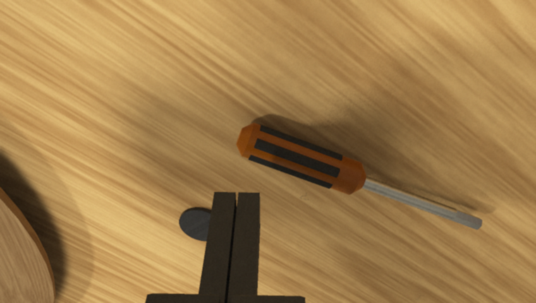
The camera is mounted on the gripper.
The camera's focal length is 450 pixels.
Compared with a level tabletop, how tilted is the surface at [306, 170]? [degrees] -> 8 degrees
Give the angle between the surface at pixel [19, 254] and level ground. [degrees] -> 15 degrees
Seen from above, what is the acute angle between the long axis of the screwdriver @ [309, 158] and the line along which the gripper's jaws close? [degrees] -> 20 degrees
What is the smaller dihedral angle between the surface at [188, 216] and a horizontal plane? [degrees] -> 1 degree
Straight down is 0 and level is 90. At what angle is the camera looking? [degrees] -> 40 degrees
